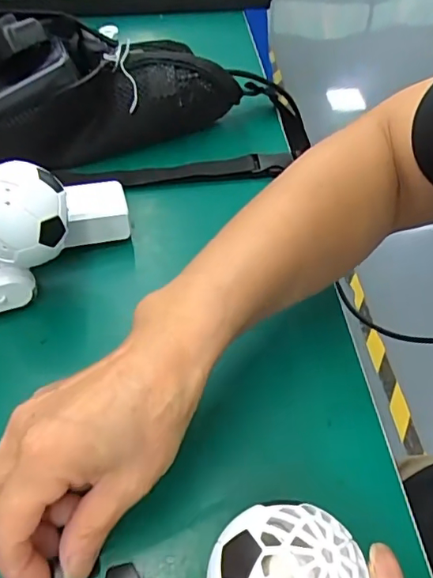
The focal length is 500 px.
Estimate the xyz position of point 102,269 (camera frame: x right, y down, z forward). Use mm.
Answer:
(-86, -14, 381)

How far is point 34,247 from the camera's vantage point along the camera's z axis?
0.306 m

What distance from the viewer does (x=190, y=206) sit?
17.27 inches

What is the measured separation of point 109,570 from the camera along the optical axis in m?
0.233

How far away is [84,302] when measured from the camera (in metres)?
0.358

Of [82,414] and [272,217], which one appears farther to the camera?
[272,217]

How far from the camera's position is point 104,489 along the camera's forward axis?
217 mm

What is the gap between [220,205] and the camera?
0.436 meters

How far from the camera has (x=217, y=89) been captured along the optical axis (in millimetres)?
476

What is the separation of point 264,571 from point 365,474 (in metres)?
0.123

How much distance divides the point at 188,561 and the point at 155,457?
0.207 feet

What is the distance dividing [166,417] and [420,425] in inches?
41.06

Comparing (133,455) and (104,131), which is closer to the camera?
(133,455)

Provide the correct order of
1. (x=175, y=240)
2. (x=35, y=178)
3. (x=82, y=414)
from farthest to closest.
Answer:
(x=175, y=240) > (x=35, y=178) > (x=82, y=414)

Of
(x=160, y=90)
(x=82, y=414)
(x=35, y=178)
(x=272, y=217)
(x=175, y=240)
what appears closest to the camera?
(x=82, y=414)

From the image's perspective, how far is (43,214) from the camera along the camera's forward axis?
0.985 feet

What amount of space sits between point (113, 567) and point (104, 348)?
14.1 cm

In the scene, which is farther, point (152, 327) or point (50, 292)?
point (50, 292)

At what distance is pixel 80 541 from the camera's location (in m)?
0.220

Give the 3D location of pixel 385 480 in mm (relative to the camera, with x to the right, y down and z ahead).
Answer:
(94, 107, 271)

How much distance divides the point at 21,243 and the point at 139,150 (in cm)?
21.2

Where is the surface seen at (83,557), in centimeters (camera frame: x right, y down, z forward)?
(-6.1, 12.3, 22.0)
